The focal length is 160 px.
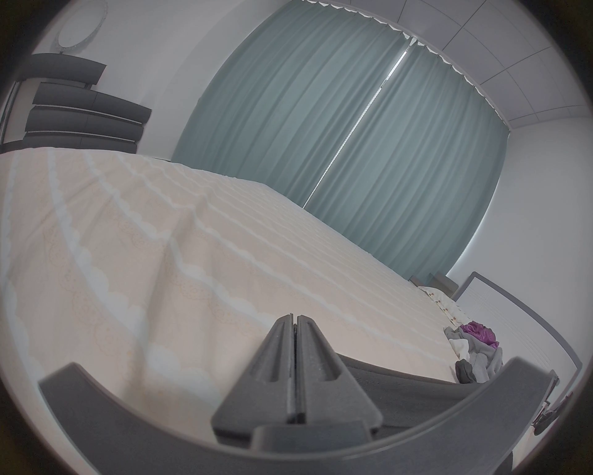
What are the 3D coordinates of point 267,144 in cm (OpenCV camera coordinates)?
(-26.0, -82.9, 130.3)

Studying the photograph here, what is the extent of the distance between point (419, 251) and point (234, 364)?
5.753ft

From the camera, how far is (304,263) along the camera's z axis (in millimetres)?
288

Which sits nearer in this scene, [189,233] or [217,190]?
[189,233]

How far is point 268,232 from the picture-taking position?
32.7 centimetres

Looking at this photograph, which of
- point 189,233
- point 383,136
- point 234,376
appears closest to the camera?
point 234,376

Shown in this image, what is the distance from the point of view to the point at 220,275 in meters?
0.146

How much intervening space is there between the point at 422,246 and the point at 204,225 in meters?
1.746

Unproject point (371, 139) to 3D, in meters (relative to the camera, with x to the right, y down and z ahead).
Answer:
(0.644, -0.833, 1.157)

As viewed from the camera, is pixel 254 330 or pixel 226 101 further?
pixel 226 101

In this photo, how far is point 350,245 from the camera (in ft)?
2.965

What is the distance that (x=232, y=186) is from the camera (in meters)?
0.522

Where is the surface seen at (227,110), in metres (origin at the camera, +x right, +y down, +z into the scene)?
(-0.690, -1.270, 1.266)

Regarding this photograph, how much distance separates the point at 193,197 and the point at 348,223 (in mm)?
1278

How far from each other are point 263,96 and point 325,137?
2.427ft

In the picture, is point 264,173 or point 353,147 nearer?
point 353,147

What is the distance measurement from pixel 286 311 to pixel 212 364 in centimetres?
9.1

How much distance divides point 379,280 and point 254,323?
53.5 centimetres

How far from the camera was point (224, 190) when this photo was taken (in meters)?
0.418

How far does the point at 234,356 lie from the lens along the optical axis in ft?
0.283

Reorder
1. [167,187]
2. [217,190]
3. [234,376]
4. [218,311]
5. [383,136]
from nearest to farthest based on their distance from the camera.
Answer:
[234,376], [218,311], [167,187], [217,190], [383,136]

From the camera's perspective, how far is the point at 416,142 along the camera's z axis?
3.565ft

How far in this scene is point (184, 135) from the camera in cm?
138.7
